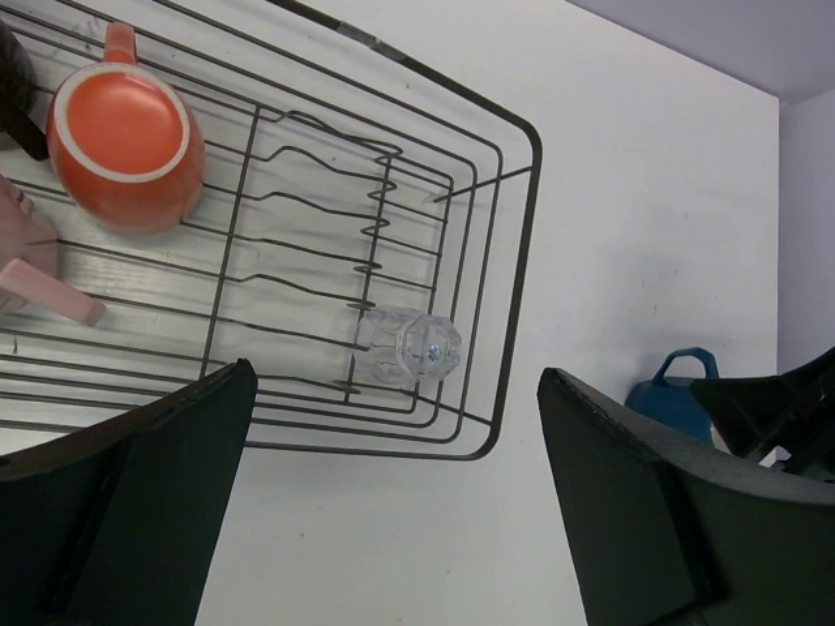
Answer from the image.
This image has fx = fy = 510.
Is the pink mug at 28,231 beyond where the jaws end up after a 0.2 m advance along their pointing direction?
No.
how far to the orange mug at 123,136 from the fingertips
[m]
0.195 m.
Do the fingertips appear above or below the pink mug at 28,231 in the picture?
Below.
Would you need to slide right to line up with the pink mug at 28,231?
No.
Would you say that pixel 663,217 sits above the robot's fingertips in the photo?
Yes.
